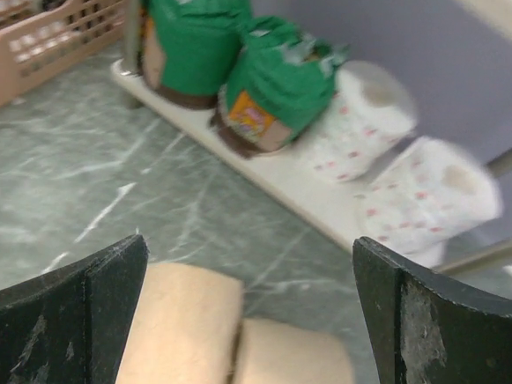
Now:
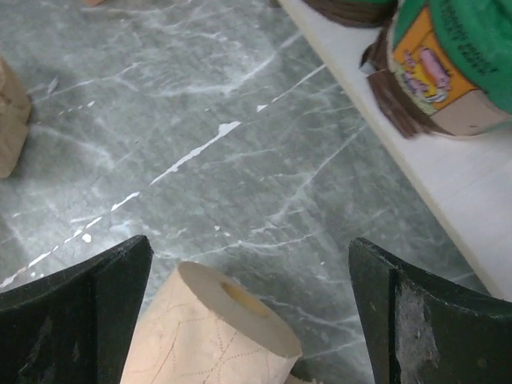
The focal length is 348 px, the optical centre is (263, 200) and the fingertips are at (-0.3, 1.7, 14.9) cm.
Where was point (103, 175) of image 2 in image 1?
[26, 249]
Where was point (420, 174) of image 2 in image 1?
[262, 176]
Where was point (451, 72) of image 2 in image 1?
[264, 113]
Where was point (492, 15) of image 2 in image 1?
[272, 87]
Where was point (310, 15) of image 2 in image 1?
[170, 106]
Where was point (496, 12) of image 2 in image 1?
[274, 85]
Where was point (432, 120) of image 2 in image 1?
[257, 144]
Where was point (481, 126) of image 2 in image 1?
[280, 140]
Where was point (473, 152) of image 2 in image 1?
[280, 160]
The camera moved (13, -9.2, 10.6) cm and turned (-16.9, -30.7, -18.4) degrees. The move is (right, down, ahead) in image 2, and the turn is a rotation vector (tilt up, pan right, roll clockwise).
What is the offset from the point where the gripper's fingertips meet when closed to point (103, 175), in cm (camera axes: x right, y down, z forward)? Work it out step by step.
Match in image 1: (26, 249)
Lens distortion: small
Without the rotation = (26, 249) rotated by (16.9, 30.7, 18.4) degrees = (250, 107)
Disparity in x = 250 - 103 = 147 px
Pixels from centre = 250 - 263 = -13 px
Depth = (focal length · move right - pixels from centre · move ahead) / disparity = (348 · 13 - (-13) · 10.6) / 147 = (4524 - (-137.8)) / 147 = 4661.8 / 147 = 31.7 cm
Right of the camera = (x - centre x) · depth / focal length = (103 - 263) · 31.7 / 348 = -14.6 cm
Down from the camera = (y - centre y) · depth / focal length = (175 - 200) · 31.7 / 348 = -2.3 cm
Offset = (right, down, depth) - fingertips = (-14.6, -2.3, 31.7) - (-0.3, 1.7, 14.9) = (-14.3, -4.0, 16.8) cm
Would closing now pinch that exact spot? no
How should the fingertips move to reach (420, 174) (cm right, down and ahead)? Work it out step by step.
Match in image 1: (262, 176)
Lens distortion: small
Without the rotation = (262, 176) rotated by (16.9, 30.7, 18.4) degrees = (504, 89)
Disparity in y = 89 - 174 = -85 px
Pixels from centre = 89 - 200 = -111 px
Depth = (focal length · move down - pixels from centre · move ahead) / disparity = (348 · (-9.2) - (-111) · 10.6) / (-85) = (-3201.6 - (-1176.6)) / (-85) = -2025 / (-85) = 23.8 cm
Right of the camera ≈ 10.9 cm
Down from the camera ≈ -1.8 cm
Offset = (right, down, depth) - fingertips = (10.9, -1.8, 23.8) - (-0.3, 1.7, 14.9) = (11.2, -3.5, 8.9) cm
Would closing now pinch that exact spot? no
